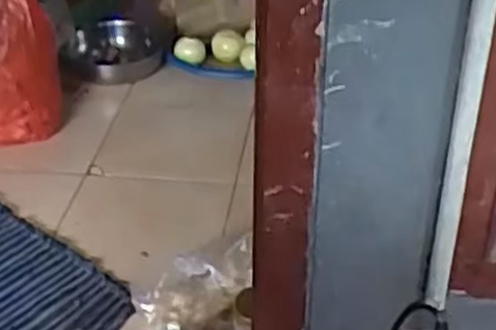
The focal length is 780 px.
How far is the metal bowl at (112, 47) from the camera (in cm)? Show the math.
Edge pixels: (60, 52), (163, 52)
Actual span ≈ 21.7 cm
Span in the image = 163 - 60 = 103 px
Distance = focal length · actual span / span in the image = 780 · 21.7 / 103 = 164.3 cm
